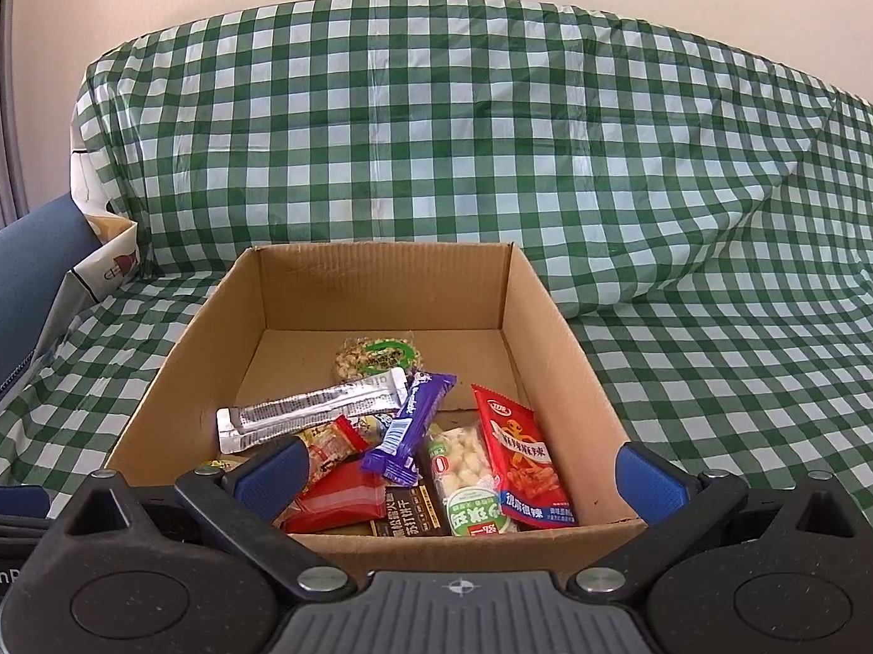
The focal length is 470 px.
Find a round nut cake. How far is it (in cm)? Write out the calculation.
Position in the image: (379, 354)
Edges: (334, 362), (417, 351)
Span in pixels = sqrt((417 - 334)**2 + (362 - 351)**2) = 84 px
Physical span ~ 7.6 cm
Depth = focal length * physical span / span in pixels = 470 * 7.6 / 84 = 42.5 cm
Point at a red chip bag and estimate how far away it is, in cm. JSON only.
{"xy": [521, 455], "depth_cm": 32.6}
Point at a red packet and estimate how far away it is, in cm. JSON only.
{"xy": [338, 499], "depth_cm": 29.0}
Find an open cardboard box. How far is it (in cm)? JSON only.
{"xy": [556, 338], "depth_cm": 34.7}
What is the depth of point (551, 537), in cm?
18.6
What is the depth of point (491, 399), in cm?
37.4
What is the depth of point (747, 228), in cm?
70.3
